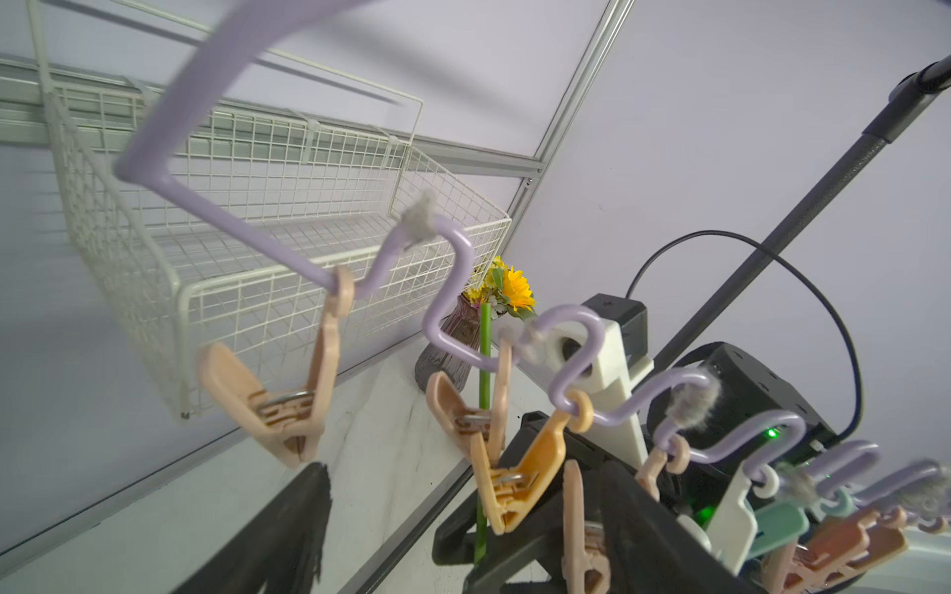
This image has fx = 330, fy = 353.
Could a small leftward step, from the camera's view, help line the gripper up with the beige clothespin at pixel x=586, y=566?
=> No
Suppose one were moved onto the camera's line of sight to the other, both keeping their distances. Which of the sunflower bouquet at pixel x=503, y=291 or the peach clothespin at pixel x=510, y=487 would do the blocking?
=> The peach clothespin
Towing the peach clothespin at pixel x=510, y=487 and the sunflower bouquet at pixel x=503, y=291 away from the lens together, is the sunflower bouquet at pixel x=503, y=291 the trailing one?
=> No
